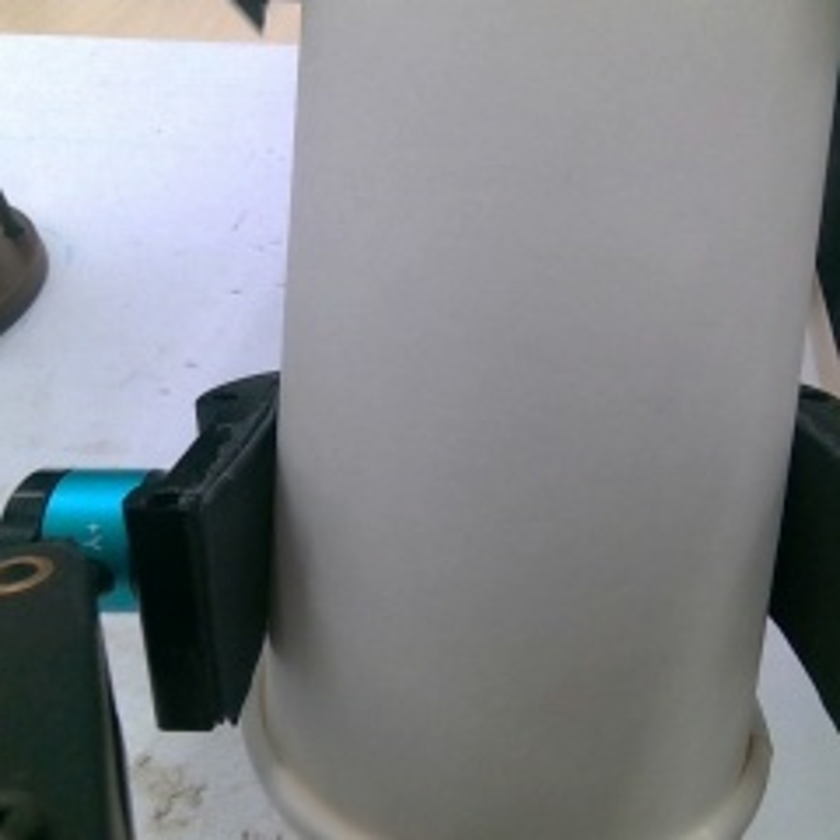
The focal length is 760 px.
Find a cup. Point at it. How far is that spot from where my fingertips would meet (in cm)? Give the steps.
Where the fingertips would meet: pixel (506, 470), depth ≈ 11.4 cm
Cup: pixel (537, 421), depth ≈ 6.9 cm
Forward = object depth - fingertip depth = 6.9 - 11.4 = -4.5 cm
Right of the fingertips ≈ -0.1 cm
Down from the fingertips ≈ -0.7 cm
Distance = sqrt(forward^2 + right^2 + down^2) = sqrt((-4.5)^2 + (-0.1)^2 + (-0.7)^2) = 4.6 cm
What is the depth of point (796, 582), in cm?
8.7
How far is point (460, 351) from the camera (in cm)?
6.9
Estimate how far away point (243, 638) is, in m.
0.086
